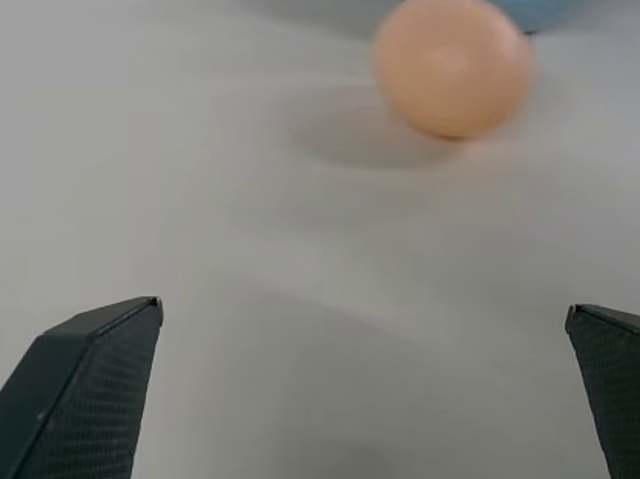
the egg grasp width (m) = 0.047
